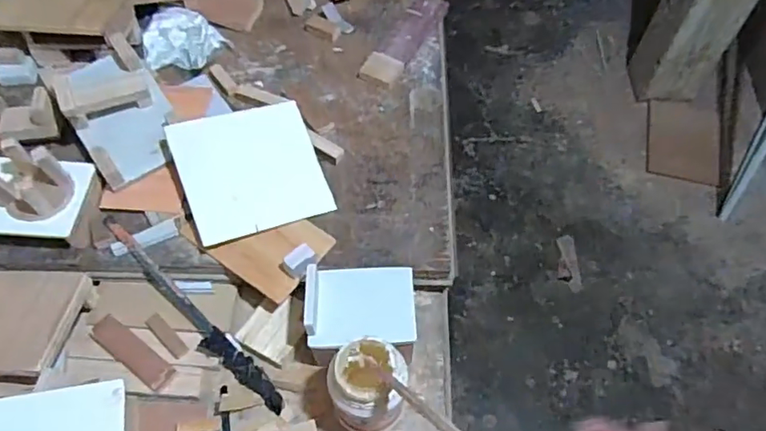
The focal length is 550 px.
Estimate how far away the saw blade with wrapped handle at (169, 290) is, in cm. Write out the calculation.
Edge pixels: (105, 223), (283, 404)
Physical size ≈ 29.4 cm
Size in the image = √((283 − 105)² + (404 − 223)²) = 254 px
Depth = focal length × physical size / size in the image = 550 × 29.4 / 254 = 63.7 cm
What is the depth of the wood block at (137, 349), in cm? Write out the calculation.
Edge pixels: (96, 322), (166, 383)
Physical size ≈ 10.6 cm
Size in the image = √((166 − 96)² + (383 − 322)²) = 93 px
Depth = focal length × physical size / size in the image = 550 × 10.6 / 93 = 62.7 cm
